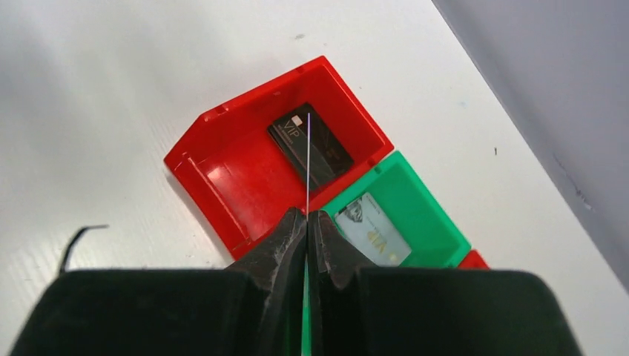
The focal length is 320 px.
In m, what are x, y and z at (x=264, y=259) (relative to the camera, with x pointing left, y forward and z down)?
(0.012, 0.084, 0.022)

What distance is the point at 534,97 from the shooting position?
0.49 meters

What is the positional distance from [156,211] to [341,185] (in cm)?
17.5

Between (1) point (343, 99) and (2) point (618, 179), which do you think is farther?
(2) point (618, 179)

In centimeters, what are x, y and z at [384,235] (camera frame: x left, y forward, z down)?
(-8.1, 35.7, 6.6)

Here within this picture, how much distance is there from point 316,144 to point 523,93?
1.240 ft

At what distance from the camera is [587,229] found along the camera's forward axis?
18.84 inches

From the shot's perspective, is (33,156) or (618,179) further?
(618,179)

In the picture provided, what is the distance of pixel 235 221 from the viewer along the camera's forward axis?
0.906 feet

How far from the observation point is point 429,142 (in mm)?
433

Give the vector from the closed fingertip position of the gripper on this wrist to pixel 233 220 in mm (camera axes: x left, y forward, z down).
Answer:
(65, 126, 20)

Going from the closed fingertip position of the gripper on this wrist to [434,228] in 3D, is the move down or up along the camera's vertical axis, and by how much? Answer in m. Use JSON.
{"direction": "down", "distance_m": 0.034}

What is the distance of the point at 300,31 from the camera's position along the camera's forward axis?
0.42m

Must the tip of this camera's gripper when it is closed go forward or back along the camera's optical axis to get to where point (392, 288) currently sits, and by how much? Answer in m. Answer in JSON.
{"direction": "back", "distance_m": 0.117}

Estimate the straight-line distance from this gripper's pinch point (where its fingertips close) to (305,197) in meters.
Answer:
0.20

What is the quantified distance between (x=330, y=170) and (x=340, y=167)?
0.01m

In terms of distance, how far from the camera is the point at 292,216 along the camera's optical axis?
0.12 meters

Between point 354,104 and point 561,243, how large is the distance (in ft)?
1.26

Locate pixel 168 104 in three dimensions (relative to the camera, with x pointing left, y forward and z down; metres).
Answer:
(0.150, 0.334, -0.076)

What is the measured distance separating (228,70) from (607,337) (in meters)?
0.60

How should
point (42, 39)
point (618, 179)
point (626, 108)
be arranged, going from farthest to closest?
point (618, 179) > point (626, 108) > point (42, 39)

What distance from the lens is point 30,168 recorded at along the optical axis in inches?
10.93

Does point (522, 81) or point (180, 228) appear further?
point (522, 81)

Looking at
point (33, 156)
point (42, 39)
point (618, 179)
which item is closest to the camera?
point (33, 156)

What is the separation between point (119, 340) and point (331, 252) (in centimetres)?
6.5

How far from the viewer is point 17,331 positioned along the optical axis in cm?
24.4

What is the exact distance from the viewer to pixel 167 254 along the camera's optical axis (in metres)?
0.29
